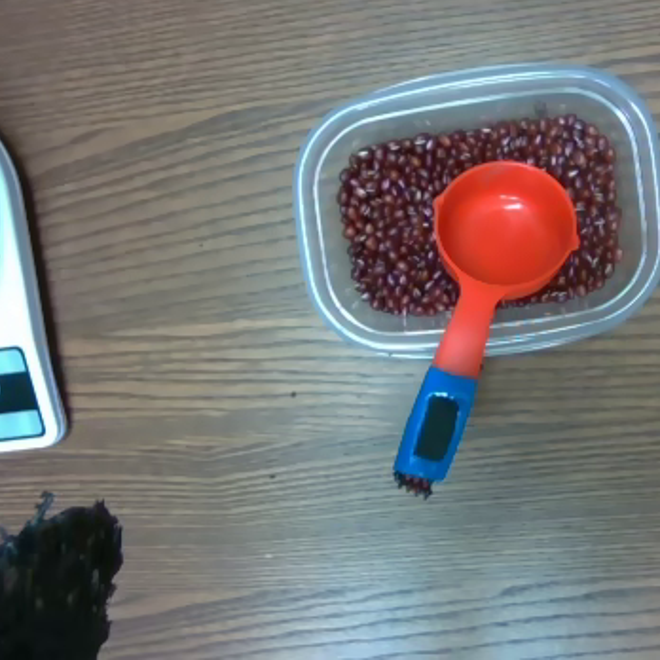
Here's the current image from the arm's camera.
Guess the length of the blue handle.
4.4 cm

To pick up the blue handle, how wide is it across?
2.2 cm

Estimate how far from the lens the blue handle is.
25.6 cm

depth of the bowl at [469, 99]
26.7 cm

